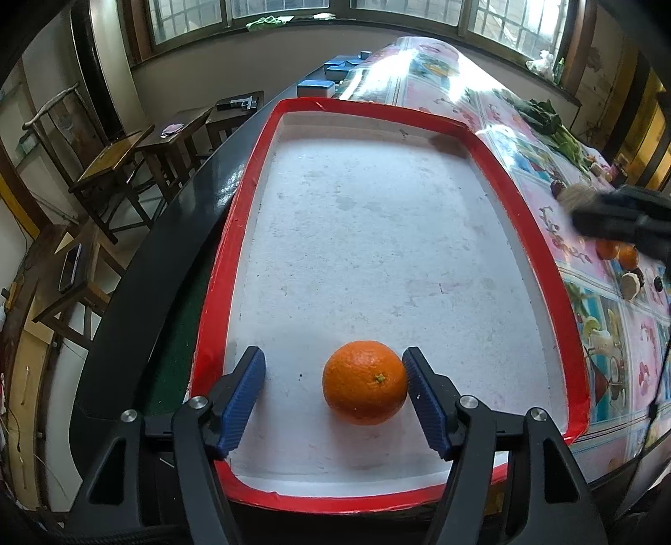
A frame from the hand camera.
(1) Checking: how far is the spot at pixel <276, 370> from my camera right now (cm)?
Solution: 12.1 centimeters
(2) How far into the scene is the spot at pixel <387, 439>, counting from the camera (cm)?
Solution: 10.6 centimeters
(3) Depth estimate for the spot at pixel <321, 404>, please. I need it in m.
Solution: 0.114 meters
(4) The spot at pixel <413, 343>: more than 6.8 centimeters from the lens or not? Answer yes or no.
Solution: Yes
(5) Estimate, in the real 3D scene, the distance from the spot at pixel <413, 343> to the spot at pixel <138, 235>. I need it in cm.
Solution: 156.3 centimeters
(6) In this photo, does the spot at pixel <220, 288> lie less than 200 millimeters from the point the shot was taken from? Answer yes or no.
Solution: Yes
